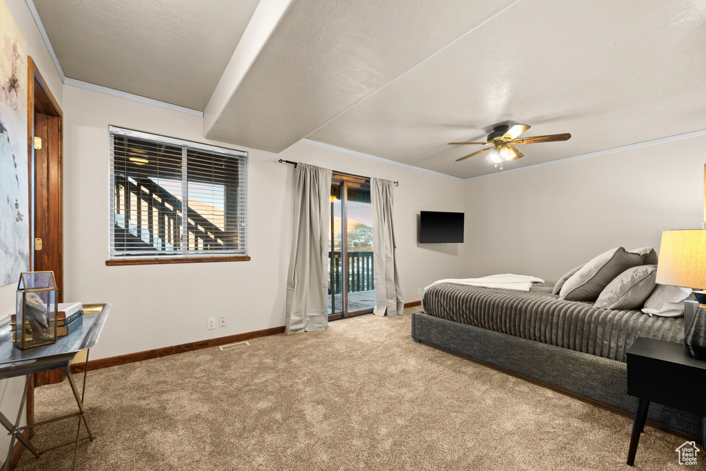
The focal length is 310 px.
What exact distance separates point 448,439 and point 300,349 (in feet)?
6.16

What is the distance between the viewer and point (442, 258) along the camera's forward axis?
598 cm

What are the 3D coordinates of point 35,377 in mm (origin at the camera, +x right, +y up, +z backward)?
(-2445, -1094, -2389)

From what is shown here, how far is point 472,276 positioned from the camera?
6.23 m

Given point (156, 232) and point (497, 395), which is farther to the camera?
point (156, 232)

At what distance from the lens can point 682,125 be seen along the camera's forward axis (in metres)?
3.54

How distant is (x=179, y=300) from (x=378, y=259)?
2715 millimetres

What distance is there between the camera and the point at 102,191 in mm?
2830

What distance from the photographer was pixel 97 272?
2.79 m

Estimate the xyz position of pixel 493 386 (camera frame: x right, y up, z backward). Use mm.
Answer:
(1108, -1187, -2438)

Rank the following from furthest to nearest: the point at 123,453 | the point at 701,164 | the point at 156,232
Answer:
the point at 701,164 → the point at 156,232 → the point at 123,453

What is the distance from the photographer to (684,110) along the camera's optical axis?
10.4 feet

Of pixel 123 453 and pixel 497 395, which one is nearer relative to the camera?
pixel 123 453

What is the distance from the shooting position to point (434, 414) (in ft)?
6.70

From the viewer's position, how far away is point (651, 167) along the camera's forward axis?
4.09 m

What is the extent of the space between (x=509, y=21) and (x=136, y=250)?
11.8 feet

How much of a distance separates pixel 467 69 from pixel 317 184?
2251 millimetres

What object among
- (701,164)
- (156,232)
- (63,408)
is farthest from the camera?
(701,164)

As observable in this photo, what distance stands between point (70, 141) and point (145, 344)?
194 centimetres

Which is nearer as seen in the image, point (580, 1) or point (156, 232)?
point (580, 1)

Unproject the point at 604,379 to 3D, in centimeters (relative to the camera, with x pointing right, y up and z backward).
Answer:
(168, -96, -207)

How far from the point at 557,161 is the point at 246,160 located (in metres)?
4.75

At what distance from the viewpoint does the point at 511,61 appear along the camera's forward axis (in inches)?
92.2
